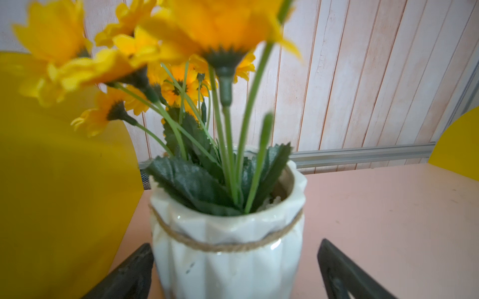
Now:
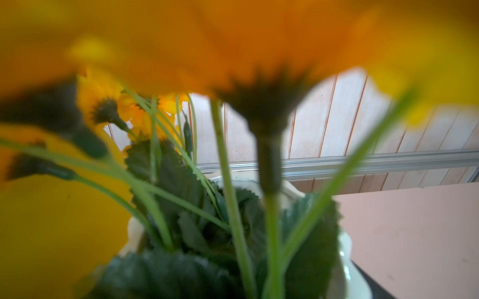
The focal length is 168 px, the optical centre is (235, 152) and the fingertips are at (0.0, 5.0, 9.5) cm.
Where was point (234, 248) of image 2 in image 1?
[223, 174]
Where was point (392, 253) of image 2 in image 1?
[342, 208]
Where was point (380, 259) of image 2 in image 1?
[333, 211]
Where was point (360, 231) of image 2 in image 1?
[322, 196]
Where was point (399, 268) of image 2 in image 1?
[345, 216]
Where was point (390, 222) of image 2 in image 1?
[345, 189]
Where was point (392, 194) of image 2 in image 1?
[352, 173]
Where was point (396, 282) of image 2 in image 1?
[341, 224]
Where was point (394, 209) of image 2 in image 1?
[350, 181]
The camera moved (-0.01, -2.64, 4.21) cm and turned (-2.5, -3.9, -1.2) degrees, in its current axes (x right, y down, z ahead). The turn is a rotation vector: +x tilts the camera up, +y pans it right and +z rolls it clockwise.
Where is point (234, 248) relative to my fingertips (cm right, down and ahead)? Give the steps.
Match in image 1: (223, 174)
Lens distortion: small
With the camera's turn undone = (223, 174) rotated by (2.5, 3.9, 1.2) degrees = (234, 166)
Disparity in y = 166 - 248 = -82 px
Pixels from centre = 166 - 152 = 14 px
Depth = (focal length * move down - pixels from centre * move ahead) / disparity = (168 * (-2.64) - 14 * 4.21) / (-82) = (-443.52 - 58.94) / (-82) = -502.46 / (-82) = 6.1 cm
Right of the camera ≈ 0.0 cm
Down from the camera ≈ 3.3 cm
From the fingertips = (right, down, depth) - fingertips = (0.0, 3.3, 6.1) - (0.0, 5.0, 9.5) = (0.0, -1.7, -3.4) cm
Between the fingers? no
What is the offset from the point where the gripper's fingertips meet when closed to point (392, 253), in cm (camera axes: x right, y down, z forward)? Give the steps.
Match in image 1: (342, 208)
Lens distortion: small
With the camera's turn undone = (342, 208) rotated by (2.5, 3.9, 1.2) degrees = (356, 205)
Disparity in y = 205 - 253 = -48 px
Pixels from centre = 205 - 152 = 53 px
Depth = (focal length * move down - pixels from centre * move ahead) / disparity = (168 * (-2.64) - 53 * 4.21) / (-48) = (-443.52 - 223.13) / (-48) = -666.65 / (-48) = 13.9 cm
Right of the camera ≈ 13.1 cm
Down from the camera ≈ 7.8 cm
From the fingertips = (right, down, depth) - fingertips = (13.1, 7.8, 13.9) - (0.0, 5.0, 9.5) = (13.1, 2.8, 4.4) cm
Between the fingers? no
